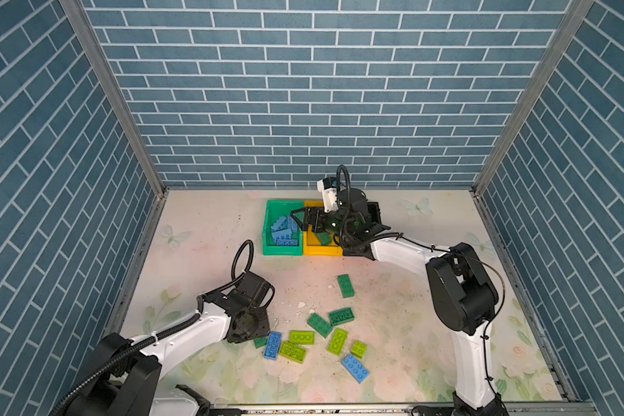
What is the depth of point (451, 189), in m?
1.270
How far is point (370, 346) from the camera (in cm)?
87.8
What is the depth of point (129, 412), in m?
0.412
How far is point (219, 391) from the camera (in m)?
0.806
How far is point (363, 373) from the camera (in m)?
0.817
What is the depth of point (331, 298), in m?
0.964
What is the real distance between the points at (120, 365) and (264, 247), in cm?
57.3
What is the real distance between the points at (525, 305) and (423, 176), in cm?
52.7
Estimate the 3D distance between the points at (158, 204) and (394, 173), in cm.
87.9
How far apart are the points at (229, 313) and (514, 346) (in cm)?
75.1
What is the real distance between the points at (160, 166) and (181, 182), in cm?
9.8
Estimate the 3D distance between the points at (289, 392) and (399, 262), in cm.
42.2
